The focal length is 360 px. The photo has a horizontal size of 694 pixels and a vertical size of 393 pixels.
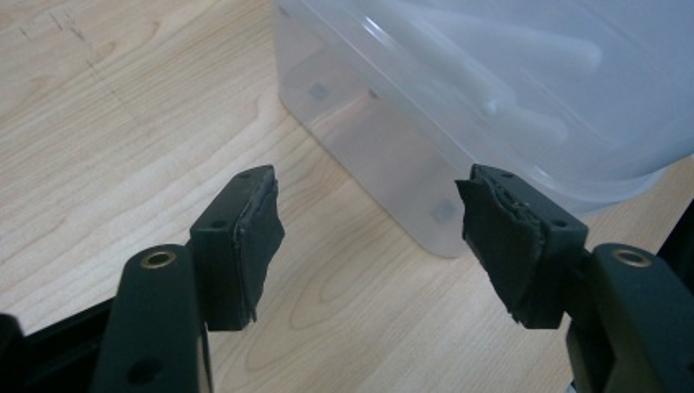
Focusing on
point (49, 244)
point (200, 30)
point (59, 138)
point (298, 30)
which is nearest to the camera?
point (298, 30)

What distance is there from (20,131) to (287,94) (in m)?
0.163

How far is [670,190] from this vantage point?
0.843 feet

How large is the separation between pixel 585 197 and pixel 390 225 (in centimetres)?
11.5

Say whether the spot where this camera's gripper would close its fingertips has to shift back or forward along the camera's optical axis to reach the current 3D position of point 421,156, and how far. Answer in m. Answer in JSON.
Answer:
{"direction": "forward", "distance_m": 0.048}

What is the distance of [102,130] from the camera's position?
22.1 cm

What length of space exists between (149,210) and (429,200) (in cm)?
16.0

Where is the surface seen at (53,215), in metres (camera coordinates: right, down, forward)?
(-0.167, 0.011, 0.200)

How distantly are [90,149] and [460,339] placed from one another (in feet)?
0.813

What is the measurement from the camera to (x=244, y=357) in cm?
18.5

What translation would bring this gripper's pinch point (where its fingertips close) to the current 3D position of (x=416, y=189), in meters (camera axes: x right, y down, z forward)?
(0.026, -0.006, 0.072)

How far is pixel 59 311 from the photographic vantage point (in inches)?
7.20

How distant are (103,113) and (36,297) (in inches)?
4.47

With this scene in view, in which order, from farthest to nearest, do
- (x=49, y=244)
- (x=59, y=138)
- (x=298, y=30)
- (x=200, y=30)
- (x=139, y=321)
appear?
(x=200, y=30) > (x=59, y=138) > (x=49, y=244) > (x=298, y=30) > (x=139, y=321)

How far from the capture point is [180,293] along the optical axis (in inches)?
2.43

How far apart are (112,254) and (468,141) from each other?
0.638ft

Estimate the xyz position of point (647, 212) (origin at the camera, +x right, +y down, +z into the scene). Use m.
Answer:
(0.211, 0.011, 0.248)

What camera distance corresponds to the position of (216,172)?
220mm

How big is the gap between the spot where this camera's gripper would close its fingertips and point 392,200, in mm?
102

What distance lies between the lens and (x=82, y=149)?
215 mm

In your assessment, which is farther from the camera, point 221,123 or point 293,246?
point 221,123

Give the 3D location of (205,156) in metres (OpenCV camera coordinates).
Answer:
(-0.089, -0.025, 0.223)

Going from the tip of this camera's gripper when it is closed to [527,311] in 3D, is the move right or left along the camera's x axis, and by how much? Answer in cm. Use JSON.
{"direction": "right", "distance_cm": 3.1}

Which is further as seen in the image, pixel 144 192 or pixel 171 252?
pixel 144 192

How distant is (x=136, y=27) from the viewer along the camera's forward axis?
253mm

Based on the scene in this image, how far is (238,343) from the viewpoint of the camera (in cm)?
18.7

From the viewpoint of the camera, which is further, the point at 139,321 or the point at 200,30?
the point at 200,30
